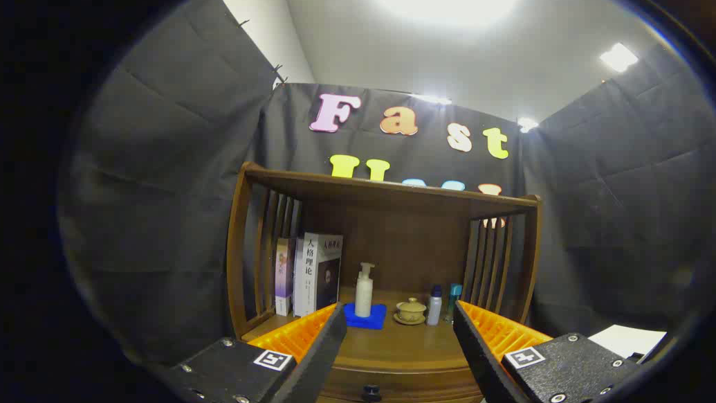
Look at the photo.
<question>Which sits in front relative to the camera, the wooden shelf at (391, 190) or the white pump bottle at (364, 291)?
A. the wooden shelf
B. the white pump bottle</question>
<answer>A.</answer>
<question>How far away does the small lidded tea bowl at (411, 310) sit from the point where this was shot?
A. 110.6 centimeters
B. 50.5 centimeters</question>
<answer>B.</answer>
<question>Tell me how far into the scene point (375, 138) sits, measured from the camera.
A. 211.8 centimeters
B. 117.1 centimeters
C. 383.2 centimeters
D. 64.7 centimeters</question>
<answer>B.</answer>
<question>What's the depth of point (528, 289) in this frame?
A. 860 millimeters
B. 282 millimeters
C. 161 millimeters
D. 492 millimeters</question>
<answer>B.</answer>
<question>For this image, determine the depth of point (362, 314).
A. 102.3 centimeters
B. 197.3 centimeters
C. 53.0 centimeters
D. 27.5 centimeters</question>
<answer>C.</answer>
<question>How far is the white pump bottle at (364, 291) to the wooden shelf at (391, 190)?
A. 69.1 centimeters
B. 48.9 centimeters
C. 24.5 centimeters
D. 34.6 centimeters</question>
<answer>D.</answer>
